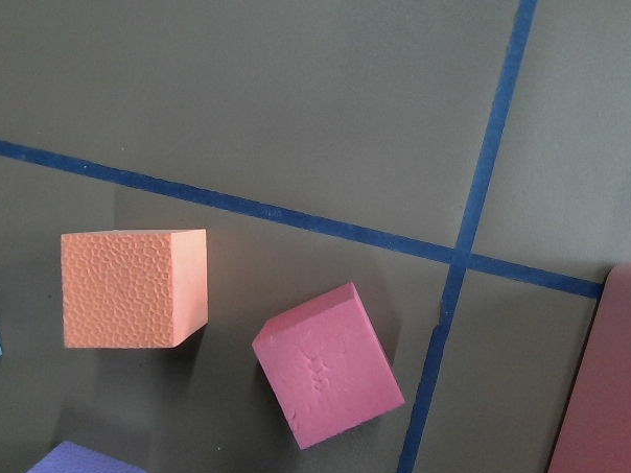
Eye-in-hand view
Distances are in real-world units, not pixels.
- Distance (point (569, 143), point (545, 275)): 81 mm.
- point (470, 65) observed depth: 291 mm.
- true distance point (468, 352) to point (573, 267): 81 mm.
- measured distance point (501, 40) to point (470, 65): 23 mm.
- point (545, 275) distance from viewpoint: 295 mm.
